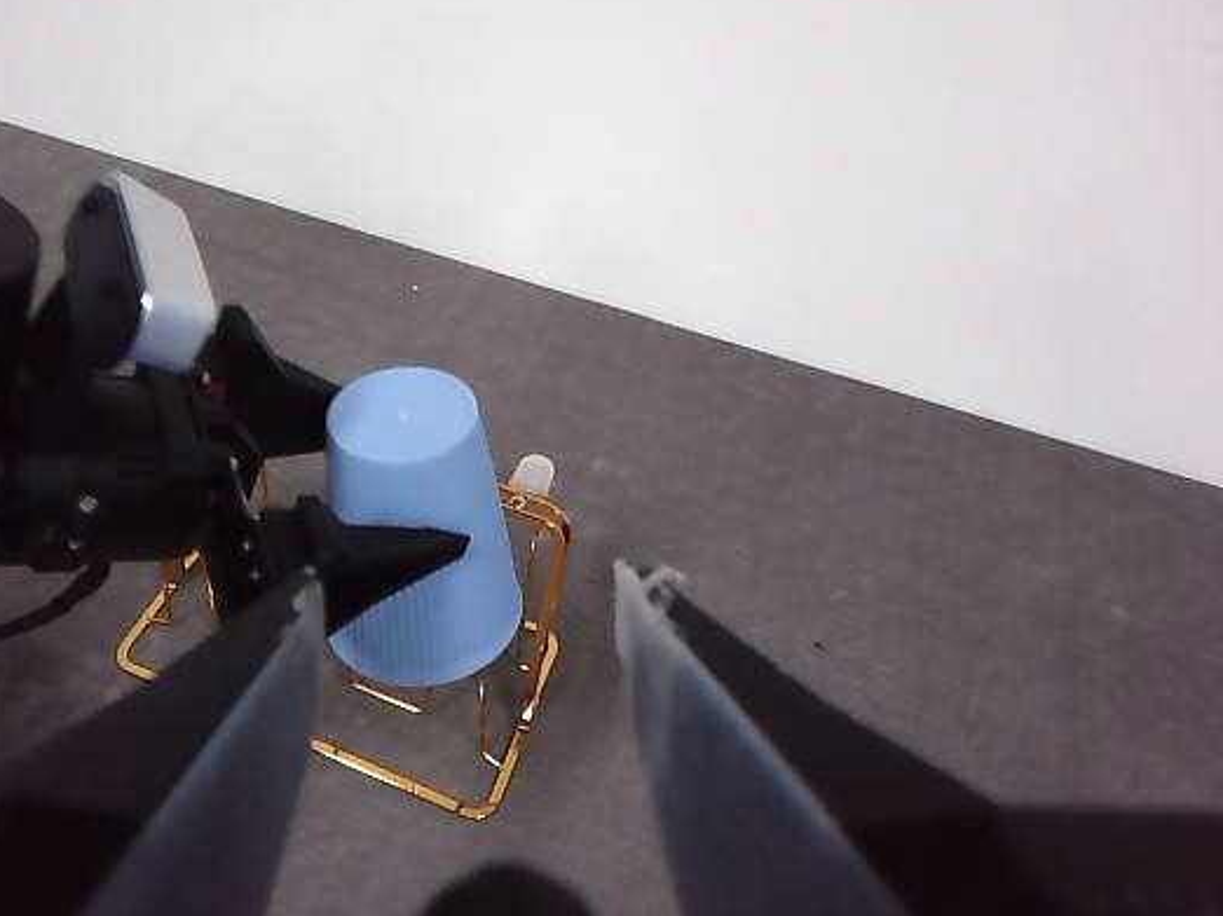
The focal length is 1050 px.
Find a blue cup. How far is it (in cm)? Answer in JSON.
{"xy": [408, 448], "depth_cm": 35.5}
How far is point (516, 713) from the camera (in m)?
0.593
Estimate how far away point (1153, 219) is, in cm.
71.9
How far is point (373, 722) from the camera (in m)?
0.579
